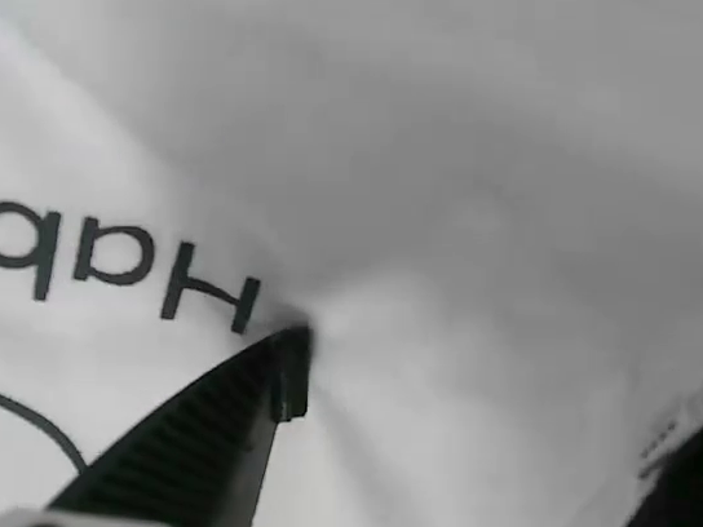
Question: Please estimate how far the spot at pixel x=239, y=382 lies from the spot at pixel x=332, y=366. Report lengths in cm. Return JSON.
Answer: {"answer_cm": 3}

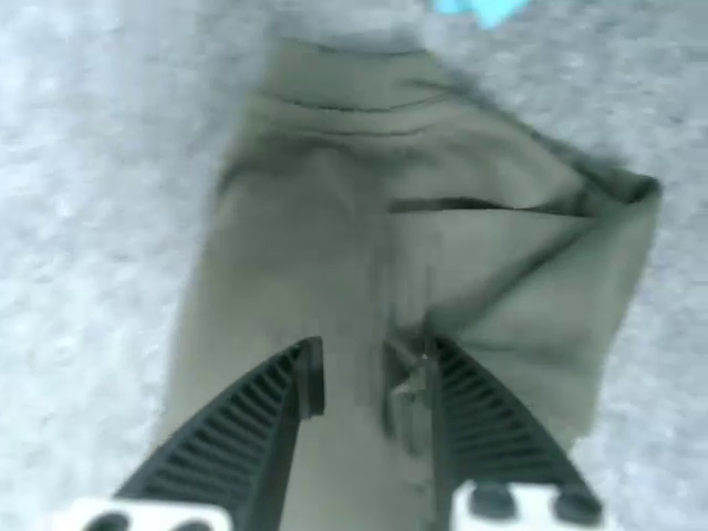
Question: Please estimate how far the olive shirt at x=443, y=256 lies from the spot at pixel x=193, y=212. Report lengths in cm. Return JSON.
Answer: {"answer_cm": 10}

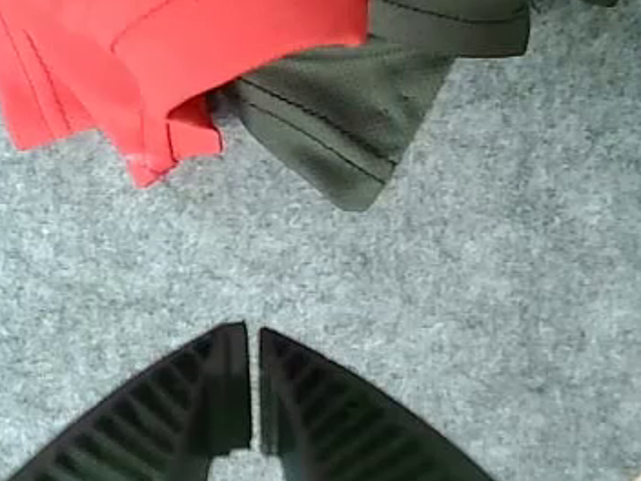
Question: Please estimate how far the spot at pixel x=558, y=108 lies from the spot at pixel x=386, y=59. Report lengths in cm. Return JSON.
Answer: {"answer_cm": 5}

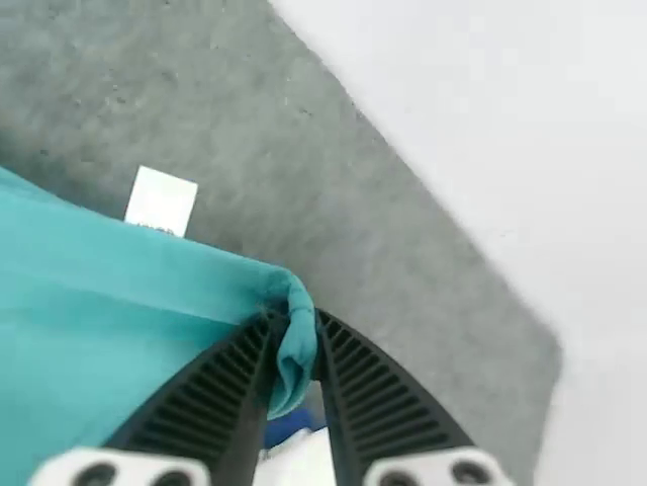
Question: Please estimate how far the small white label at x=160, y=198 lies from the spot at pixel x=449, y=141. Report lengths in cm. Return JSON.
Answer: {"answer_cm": 20}

